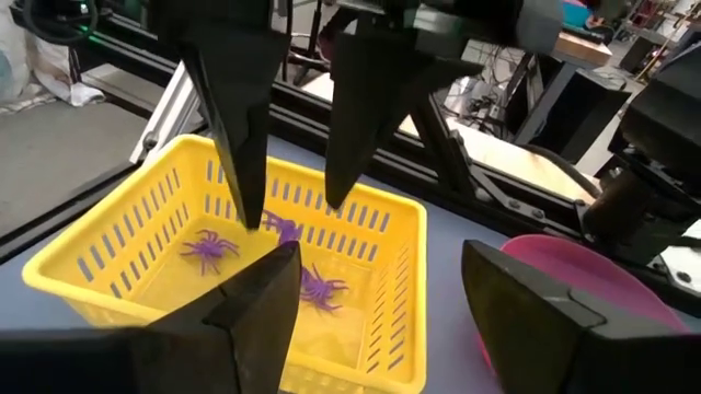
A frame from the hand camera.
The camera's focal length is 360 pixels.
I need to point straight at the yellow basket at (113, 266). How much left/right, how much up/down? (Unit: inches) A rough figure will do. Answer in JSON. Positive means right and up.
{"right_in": -5, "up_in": -1}
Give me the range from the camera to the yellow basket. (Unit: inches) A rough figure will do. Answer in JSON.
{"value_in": 7}
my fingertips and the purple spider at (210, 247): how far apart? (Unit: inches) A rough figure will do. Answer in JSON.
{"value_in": 6}
